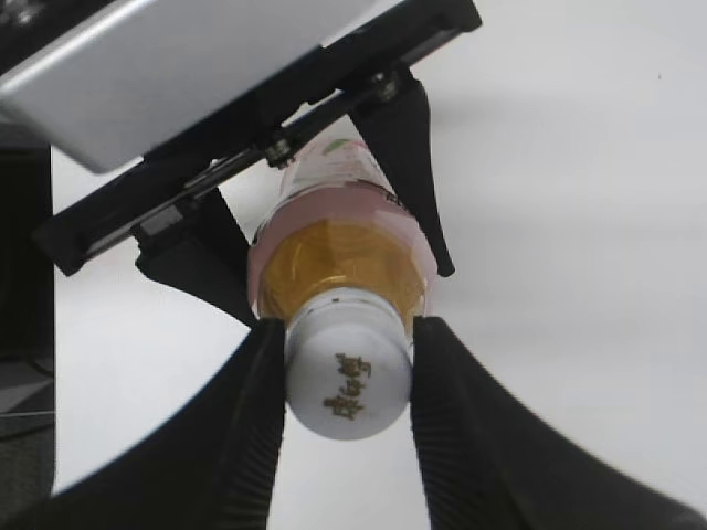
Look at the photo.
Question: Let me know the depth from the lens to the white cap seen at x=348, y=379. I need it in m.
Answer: 0.111 meters

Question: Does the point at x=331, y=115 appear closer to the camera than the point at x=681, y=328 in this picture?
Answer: yes

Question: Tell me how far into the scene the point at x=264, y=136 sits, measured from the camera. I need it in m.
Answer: 0.165 meters

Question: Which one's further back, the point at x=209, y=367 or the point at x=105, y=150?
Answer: the point at x=209, y=367

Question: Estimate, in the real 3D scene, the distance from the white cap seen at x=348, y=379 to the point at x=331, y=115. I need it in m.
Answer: 0.091 meters

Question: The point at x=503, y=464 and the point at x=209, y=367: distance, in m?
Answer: 0.276 meters

